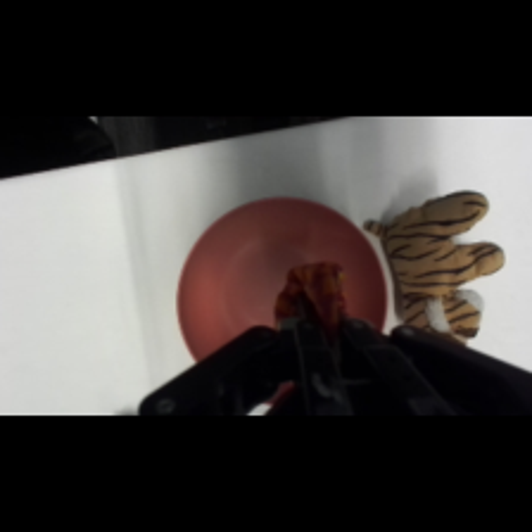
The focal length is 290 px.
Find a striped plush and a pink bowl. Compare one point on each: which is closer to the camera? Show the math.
Striped plush: at (438, 260), depth ≈ 23.9 cm
Pink bowl: at (238, 298), depth ≈ 29.3 cm
Depths: 23.9 < 29.3
Answer: striped plush
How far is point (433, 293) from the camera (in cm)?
25.0
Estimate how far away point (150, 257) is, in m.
0.297
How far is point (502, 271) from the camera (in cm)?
30.1
